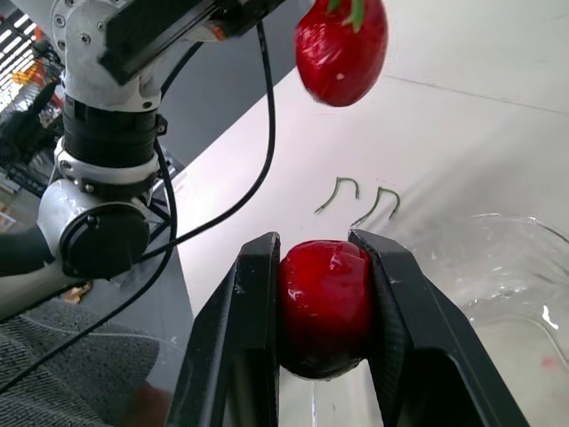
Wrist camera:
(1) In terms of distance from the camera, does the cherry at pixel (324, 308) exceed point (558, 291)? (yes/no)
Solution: no
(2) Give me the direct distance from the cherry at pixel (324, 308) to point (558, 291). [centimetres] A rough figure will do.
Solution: Around 20 centimetres, point to point.
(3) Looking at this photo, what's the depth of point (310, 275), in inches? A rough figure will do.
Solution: I'd estimate 3 inches.
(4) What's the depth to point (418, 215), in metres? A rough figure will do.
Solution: 0.29 metres.
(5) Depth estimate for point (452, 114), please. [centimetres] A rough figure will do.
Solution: Around 34 centimetres.
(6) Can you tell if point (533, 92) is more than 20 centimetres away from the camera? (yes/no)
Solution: yes
